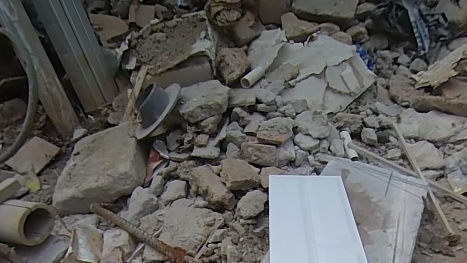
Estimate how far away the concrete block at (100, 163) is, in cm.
79.1
